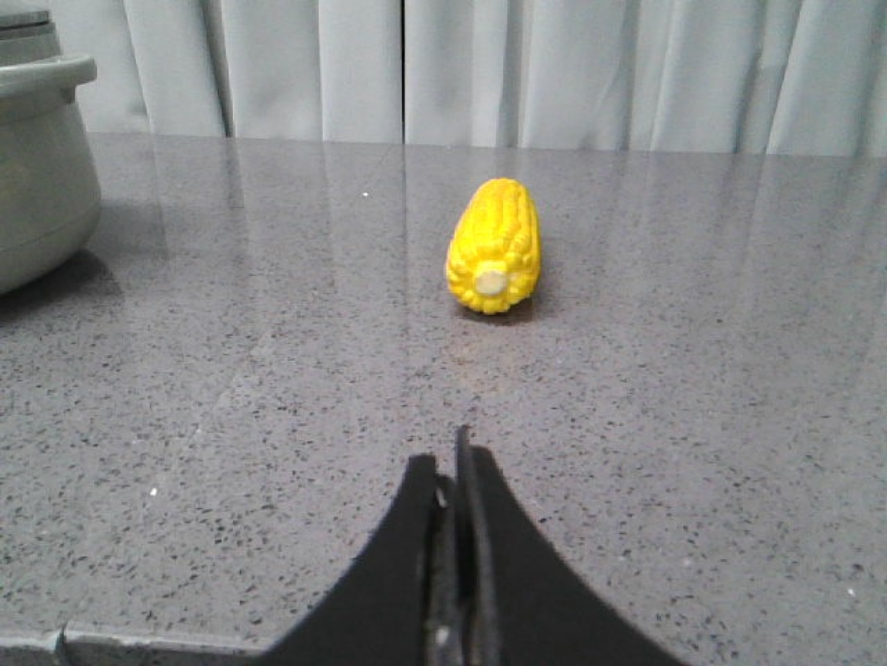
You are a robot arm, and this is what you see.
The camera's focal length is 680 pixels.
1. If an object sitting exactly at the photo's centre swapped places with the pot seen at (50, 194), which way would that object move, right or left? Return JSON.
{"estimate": "left"}
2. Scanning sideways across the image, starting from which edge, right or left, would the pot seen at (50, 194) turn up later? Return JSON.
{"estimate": "right"}
